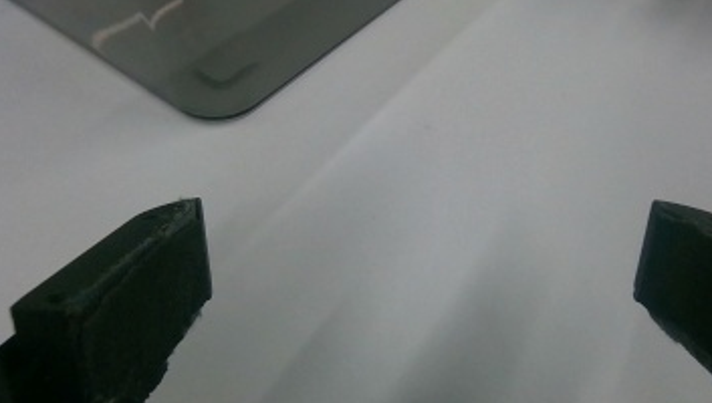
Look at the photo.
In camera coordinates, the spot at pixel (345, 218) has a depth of 0.163 meters.
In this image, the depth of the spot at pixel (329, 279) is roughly 0.150 meters.
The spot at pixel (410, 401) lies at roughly 0.130 meters from the camera.
